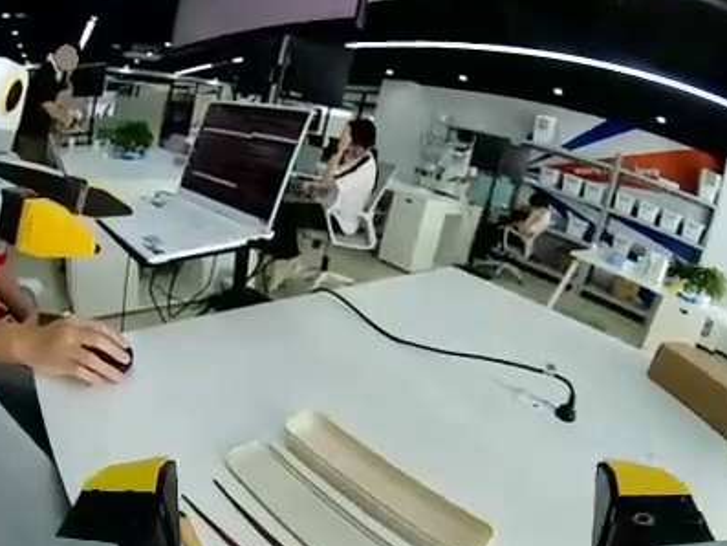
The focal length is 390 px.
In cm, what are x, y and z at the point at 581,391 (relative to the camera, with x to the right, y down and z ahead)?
(41.1, 21.9, 62.4)

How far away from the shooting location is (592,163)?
15.275 feet

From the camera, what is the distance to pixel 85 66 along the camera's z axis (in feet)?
10.754

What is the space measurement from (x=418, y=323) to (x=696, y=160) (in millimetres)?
5503

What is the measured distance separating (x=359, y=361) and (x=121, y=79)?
5.237m

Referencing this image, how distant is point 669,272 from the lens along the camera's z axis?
8.180 ft

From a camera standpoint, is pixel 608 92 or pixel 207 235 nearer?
pixel 207 235

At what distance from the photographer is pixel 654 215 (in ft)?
12.946

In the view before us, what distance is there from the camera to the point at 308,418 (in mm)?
412

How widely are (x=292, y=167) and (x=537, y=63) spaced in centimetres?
561.3

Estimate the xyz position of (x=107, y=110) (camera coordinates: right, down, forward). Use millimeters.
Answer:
(-3208, -2074, 3767)

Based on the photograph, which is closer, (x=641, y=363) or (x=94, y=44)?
(x=641, y=363)

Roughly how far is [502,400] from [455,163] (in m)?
4.483

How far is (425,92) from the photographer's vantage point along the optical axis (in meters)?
6.047

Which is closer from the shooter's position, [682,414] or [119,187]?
[682,414]

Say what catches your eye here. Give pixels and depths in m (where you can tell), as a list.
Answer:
- deeper tray (387, 484): 0.343 m
- black cable (449, 352)
- flatter lid (330, 530): 0.289 m
- white table (321, 371): 0.546 m

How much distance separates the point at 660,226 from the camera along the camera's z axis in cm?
388.6

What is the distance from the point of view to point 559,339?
2.822ft
